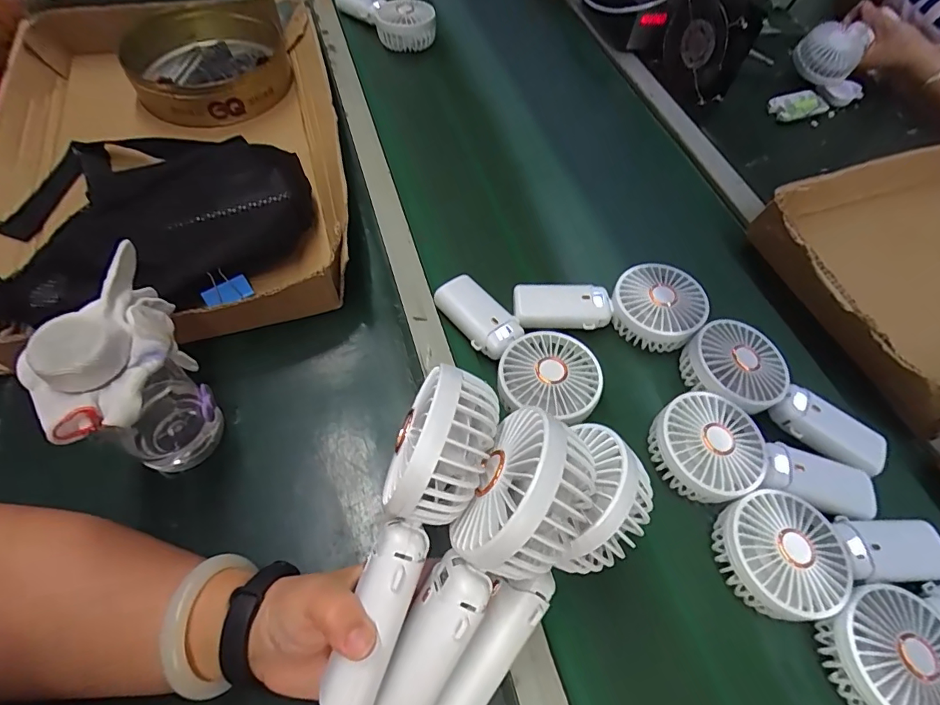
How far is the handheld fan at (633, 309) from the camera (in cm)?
47.5
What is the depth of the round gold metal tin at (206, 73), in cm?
60.3
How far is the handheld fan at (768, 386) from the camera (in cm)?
43.2
